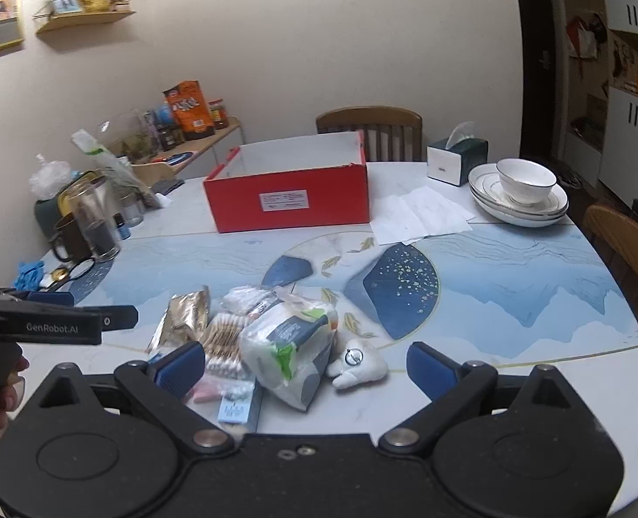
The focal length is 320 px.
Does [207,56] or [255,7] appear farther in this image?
[207,56]

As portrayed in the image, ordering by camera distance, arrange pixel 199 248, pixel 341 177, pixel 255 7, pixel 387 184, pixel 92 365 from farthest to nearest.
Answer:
pixel 255 7
pixel 387 184
pixel 199 248
pixel 341 177
pixel 92 365

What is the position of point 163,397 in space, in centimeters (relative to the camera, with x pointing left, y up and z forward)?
(3.7, -3.3, 6.7)

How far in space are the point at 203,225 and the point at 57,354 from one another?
15.29 inches

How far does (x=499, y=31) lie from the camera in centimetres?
93.1

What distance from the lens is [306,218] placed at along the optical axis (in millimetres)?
557

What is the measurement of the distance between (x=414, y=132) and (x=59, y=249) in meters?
1.262

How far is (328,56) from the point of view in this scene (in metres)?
1.151

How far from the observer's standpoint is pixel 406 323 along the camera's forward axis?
36.5cm

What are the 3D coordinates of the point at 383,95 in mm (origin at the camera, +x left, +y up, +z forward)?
(-275, 686, 1224)

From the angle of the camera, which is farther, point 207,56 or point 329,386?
point 207,56

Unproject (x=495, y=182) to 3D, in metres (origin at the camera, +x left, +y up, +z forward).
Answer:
(-0.345, 0.152, 0.556)

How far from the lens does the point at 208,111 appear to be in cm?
118.6

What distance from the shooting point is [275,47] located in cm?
115.0

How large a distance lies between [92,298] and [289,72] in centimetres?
117.0

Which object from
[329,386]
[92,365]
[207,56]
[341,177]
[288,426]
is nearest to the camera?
[288,426]

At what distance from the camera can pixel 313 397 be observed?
30.3 cm

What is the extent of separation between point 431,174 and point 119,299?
26.26 inches

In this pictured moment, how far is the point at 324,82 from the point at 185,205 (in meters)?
0.862

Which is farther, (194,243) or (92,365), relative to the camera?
(194,243)

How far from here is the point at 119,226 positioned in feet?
2.082

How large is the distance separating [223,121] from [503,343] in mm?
1375

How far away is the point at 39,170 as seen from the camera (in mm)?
605
